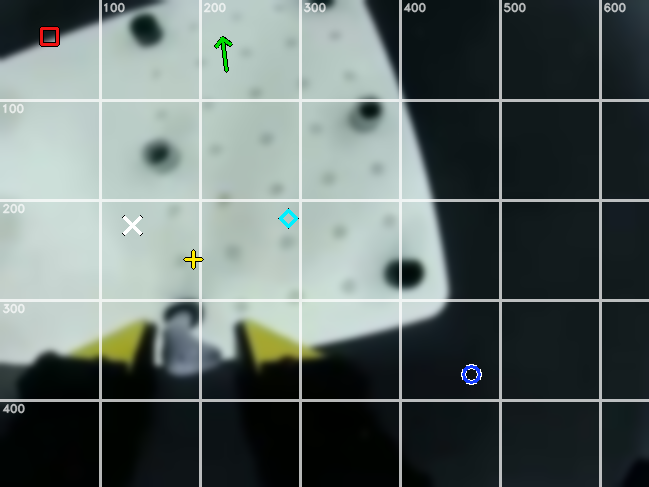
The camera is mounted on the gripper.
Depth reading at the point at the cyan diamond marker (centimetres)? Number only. 13.9
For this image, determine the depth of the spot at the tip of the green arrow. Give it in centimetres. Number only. 13.9
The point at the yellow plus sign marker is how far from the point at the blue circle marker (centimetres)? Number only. 12.7
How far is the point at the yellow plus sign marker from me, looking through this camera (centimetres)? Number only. 13.5
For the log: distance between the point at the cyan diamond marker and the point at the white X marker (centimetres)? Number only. 6.0
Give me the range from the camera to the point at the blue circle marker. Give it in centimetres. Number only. 15.1
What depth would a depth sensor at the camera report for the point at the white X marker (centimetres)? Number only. 13.2
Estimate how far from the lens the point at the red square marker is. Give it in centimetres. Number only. 13.5
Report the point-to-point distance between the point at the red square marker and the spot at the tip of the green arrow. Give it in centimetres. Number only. 9.8
